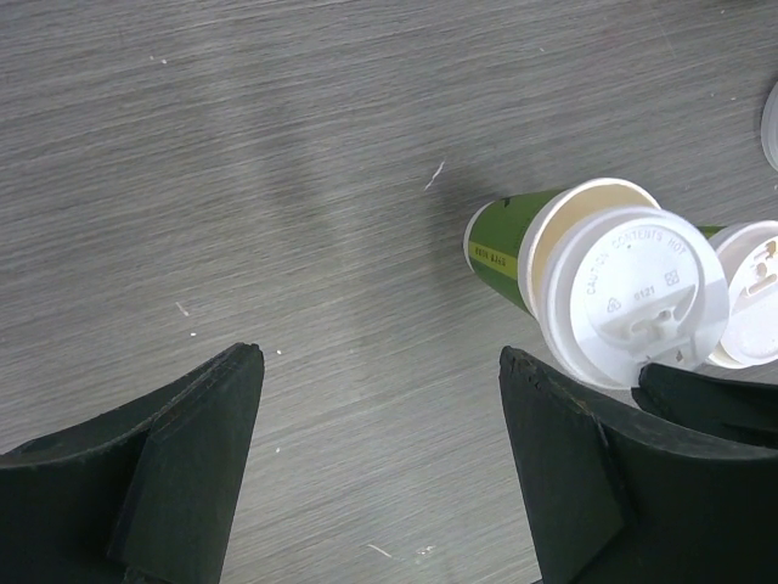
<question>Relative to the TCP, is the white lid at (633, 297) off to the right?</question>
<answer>yes</answer>
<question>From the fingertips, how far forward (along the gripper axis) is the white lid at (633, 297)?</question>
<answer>2.0in</answer>
